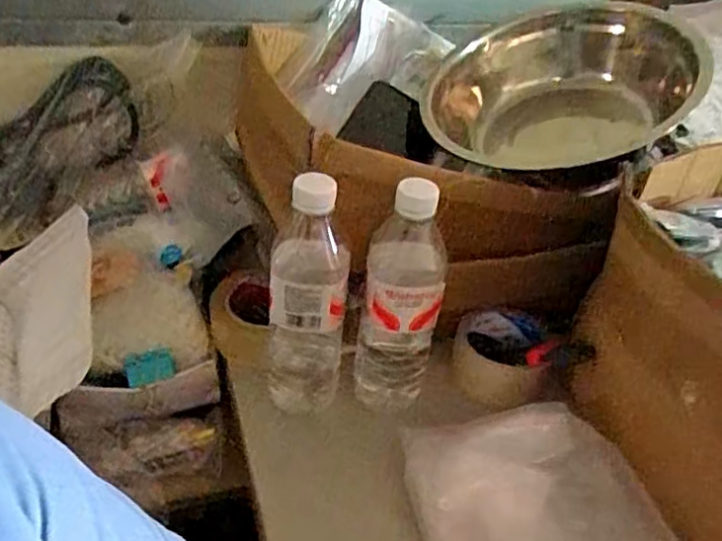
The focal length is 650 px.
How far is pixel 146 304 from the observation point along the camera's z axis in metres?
0.650

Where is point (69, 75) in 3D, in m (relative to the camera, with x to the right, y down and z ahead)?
(-0.311, -0.208, 0.694)

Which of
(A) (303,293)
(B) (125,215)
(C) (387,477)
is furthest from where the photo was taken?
(B) (125,215)

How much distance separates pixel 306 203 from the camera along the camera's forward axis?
0.478 metres

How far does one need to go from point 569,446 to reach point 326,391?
21.2cm

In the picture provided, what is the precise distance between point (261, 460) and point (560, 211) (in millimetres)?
356

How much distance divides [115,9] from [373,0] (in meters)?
0.296

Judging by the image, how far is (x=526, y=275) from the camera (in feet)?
2.020

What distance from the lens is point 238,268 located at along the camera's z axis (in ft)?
2.256

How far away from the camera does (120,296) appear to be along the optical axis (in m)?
0.662

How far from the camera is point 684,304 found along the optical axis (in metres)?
0.444

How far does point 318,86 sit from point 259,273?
8.66 inches

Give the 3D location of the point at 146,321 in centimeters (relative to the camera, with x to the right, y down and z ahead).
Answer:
(-20.9, 5.0, 63.5)

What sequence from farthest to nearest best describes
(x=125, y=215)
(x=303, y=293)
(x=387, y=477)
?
(x=125, y=215), (x=387, y=477), (x=303, y=293)

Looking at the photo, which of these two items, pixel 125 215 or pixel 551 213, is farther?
pixel 125 215

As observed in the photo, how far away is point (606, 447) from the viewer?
19.79 inches

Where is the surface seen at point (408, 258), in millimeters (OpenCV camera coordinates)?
(41, -11, 568)

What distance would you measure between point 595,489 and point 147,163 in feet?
1.780

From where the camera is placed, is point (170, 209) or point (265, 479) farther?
point (170, 209)

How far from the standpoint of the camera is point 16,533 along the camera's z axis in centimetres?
22.7

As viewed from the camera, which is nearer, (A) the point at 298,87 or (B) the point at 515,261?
(B) the point at 515,261

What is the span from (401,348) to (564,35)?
395mm

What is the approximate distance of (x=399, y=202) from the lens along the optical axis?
49.9 cm
